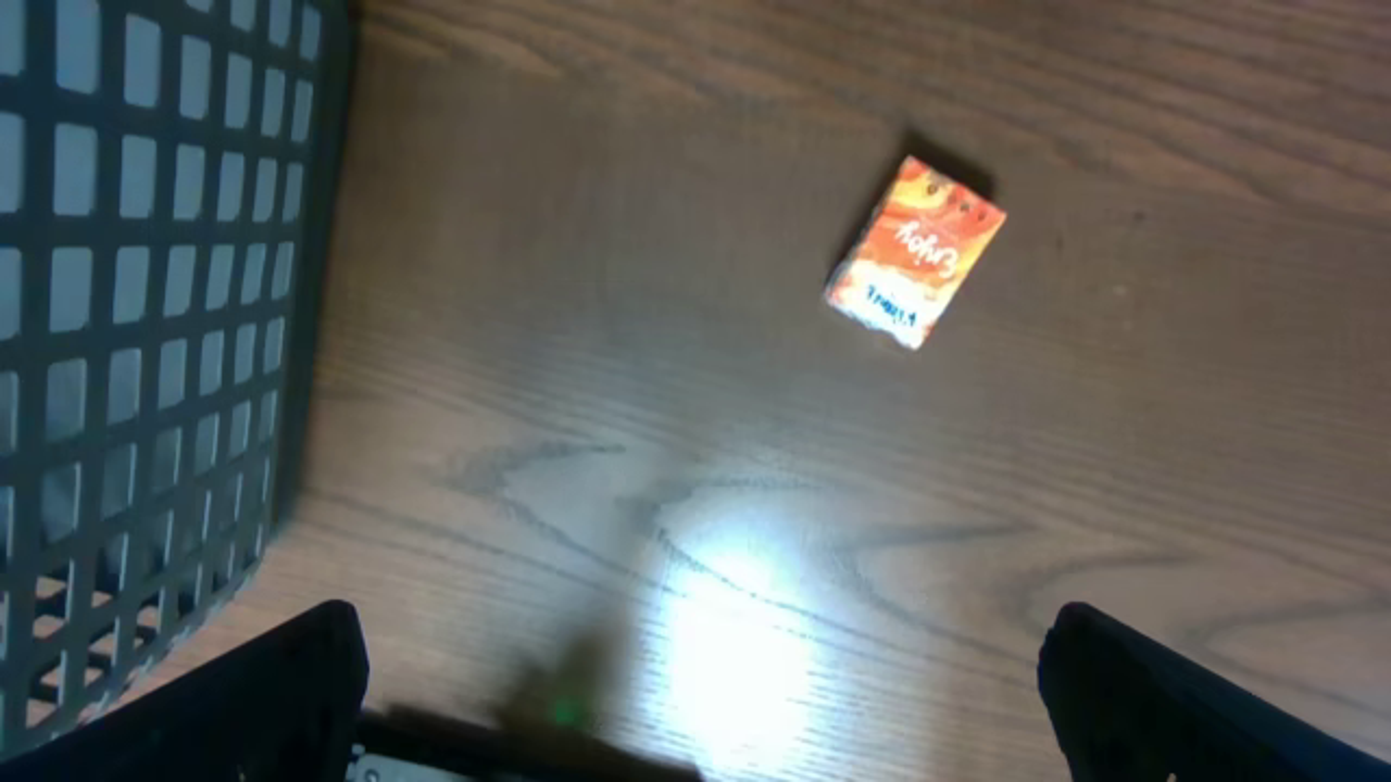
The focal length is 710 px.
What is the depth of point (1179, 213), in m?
0.337
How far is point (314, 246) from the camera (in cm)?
36.1
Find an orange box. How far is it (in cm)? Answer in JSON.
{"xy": [935, 224], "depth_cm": 31.4}
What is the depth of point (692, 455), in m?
0.382
